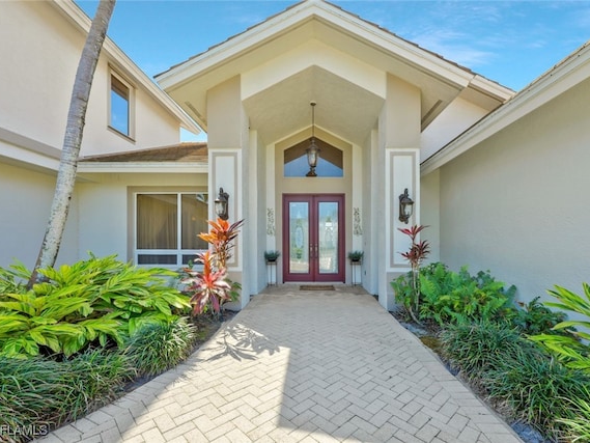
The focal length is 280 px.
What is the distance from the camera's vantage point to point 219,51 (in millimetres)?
5259

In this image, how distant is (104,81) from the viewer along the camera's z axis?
8634 millimetres

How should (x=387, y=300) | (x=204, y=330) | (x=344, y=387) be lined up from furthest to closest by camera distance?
(x=387, y=300), (x=204, y=330), (x=344, y=387)

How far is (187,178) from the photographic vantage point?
24.7ft

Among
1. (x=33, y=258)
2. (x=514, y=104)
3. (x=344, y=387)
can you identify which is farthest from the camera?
(x=33, y=258)

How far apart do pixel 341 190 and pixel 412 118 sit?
3287 millimetres

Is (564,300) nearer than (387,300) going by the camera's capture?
Yes

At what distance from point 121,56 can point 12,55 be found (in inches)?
124

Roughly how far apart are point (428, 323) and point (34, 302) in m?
5.45

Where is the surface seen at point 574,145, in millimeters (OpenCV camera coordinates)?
(3747, -1014, 3597)

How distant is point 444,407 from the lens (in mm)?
2567

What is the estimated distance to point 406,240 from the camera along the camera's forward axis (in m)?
5.68

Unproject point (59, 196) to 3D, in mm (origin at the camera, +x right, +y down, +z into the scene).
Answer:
(-3444, -369, 4334)

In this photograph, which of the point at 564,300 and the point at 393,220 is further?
the point at 393,220

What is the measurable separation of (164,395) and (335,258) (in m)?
6.36

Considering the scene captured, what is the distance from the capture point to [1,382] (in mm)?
2450

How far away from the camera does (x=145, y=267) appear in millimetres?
7751

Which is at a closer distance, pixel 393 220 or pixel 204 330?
pixel 204 330

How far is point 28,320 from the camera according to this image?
10.4 ft

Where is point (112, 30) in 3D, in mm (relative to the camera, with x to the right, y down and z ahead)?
(-5139, -5413, 8274)

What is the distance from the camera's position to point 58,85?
24.0 ft

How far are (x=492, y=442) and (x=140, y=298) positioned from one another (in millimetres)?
4188

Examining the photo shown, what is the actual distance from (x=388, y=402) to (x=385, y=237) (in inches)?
139
